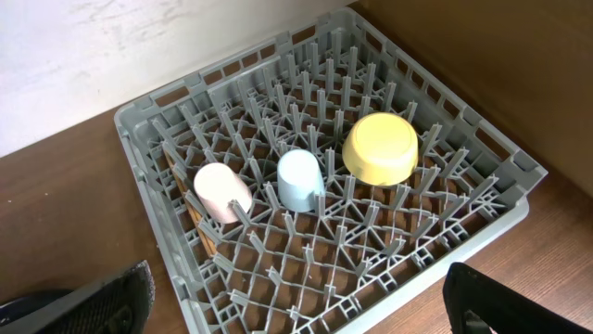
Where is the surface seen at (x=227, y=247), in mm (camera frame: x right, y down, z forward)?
(-104, 126, 472)

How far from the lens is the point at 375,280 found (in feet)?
1.403

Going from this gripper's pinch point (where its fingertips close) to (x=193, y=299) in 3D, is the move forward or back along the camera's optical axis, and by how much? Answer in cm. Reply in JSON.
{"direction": "forward", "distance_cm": 28.0}

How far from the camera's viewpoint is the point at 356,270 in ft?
1.417

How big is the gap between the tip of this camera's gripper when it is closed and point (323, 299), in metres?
0.365

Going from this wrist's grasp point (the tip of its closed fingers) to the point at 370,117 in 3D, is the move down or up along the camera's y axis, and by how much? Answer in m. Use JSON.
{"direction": "up", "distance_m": 0.111}

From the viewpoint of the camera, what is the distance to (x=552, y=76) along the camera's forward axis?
0.439 m

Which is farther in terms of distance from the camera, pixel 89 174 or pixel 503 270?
pixel 89 174

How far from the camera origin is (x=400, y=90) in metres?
0.556

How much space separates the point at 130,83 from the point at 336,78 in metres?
0.437

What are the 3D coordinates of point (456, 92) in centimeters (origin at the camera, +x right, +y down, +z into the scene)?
(32.2, -14.7, 59.2)

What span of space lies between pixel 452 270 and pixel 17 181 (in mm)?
778

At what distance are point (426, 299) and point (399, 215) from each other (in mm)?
123

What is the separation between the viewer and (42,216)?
54.7 cm

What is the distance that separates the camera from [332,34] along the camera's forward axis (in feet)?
2.033

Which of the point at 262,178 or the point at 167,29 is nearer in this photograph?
the point at 262,178

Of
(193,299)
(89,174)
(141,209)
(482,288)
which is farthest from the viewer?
(89,174)

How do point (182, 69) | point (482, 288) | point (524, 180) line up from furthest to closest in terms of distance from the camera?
point (182, 69) → point (524, 180) → point (482, 288)

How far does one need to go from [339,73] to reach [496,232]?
40.5 centimetres

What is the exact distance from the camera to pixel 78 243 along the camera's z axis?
514 mm

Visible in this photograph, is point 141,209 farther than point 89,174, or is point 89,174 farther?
point 89,174

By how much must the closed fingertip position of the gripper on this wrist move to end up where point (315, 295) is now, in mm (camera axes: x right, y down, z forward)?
(31, 149, 334)

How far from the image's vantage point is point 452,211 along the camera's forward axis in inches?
17.49

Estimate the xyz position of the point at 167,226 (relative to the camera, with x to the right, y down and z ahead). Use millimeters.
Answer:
(-182, 86, 430)

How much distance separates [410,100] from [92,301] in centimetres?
55.9

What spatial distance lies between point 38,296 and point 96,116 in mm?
368

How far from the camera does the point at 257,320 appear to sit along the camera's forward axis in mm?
420
